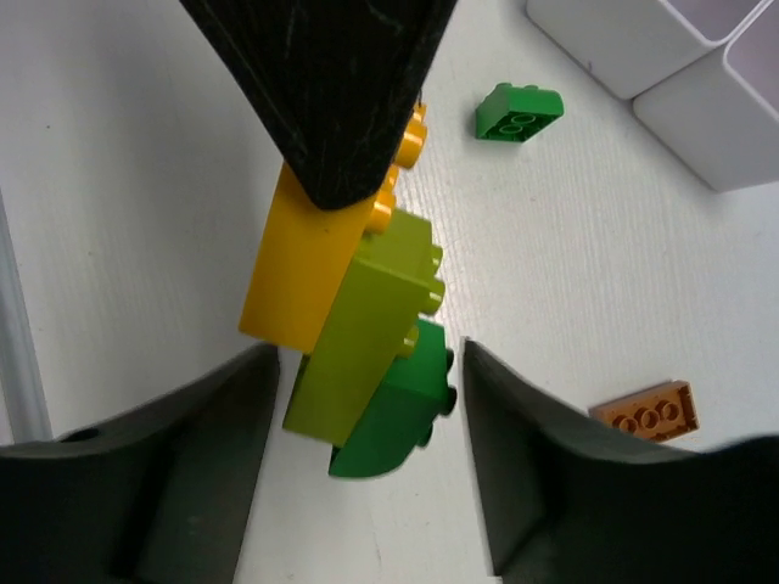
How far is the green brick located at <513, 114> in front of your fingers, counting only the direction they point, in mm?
About 159 mm, forward only.
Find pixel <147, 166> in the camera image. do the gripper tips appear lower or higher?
In the camera image, the gripper tips appear lower than pixel <147, 166>.
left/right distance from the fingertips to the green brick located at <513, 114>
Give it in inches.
Approximately 2.8 in to the right.
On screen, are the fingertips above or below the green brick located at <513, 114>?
The fingertips appear below the green brick located at <513, 114> in the photo.
